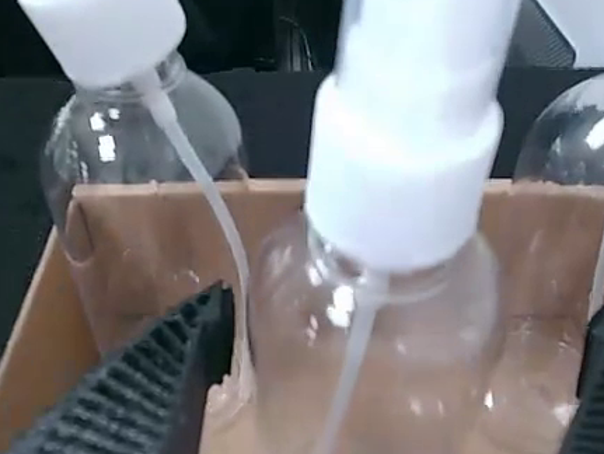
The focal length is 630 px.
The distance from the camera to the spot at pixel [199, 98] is 13.2 cm.
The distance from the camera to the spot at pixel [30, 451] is 8.5 cm.
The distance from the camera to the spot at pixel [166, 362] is 10.4 cm.
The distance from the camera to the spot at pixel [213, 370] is 11.8 cm.
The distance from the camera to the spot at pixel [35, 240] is 21.7 cm.
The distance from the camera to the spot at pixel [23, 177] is 23.6 cm.
